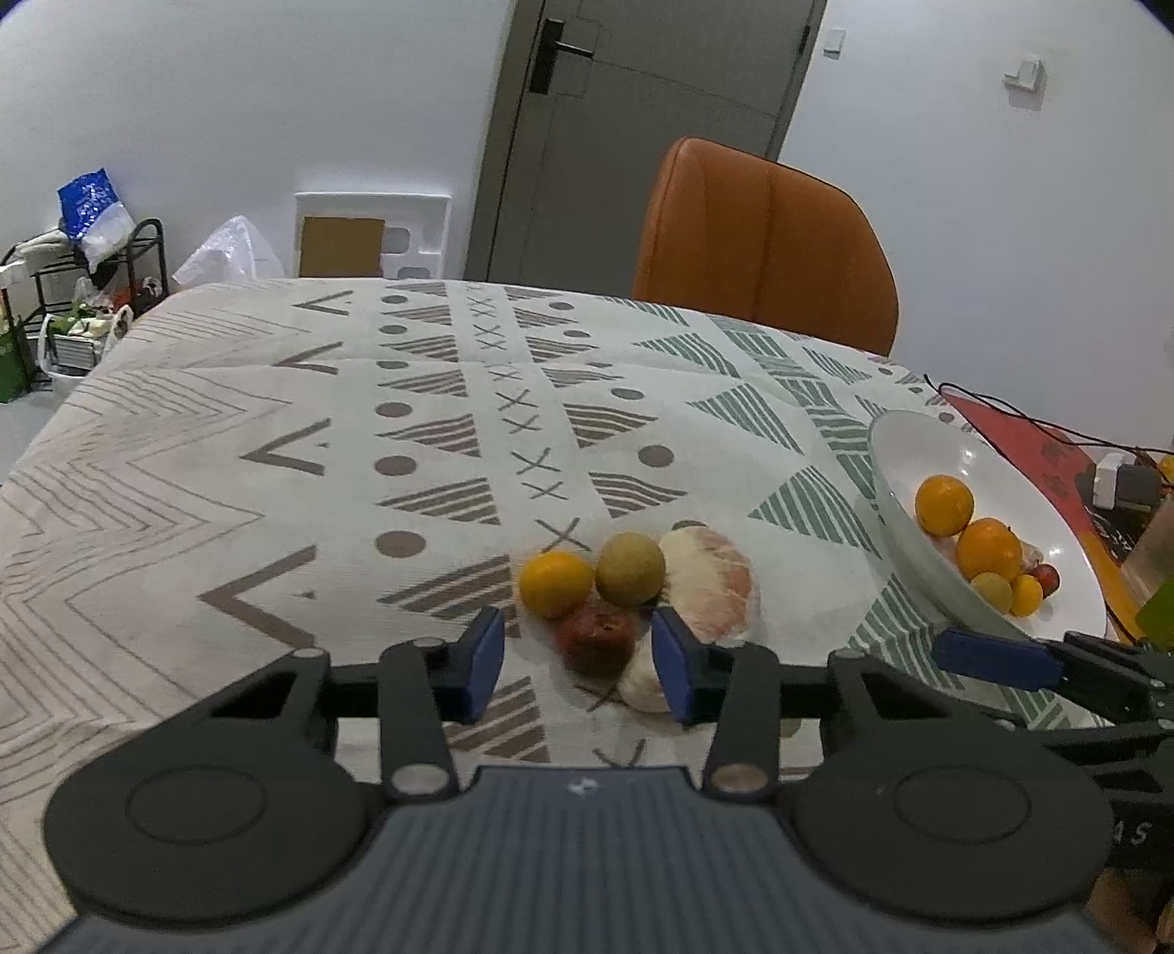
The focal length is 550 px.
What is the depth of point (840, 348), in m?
0.505
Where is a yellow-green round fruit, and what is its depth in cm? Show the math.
Location: (629, 568)
Edge pixels: (596, 567), (664, 572)
Apparent span = sqrt((664 - 596)**2 + (572 - 567)**2) = 68 px
Real span ~ 2.6 cm
Distance = focal length * real span / apparent span = 550 * 2.6 / 68 = 21.0 cm
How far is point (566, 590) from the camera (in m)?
0.182
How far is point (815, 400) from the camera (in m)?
0.372
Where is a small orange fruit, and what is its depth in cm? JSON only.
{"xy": [943, 505], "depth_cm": 26.4}
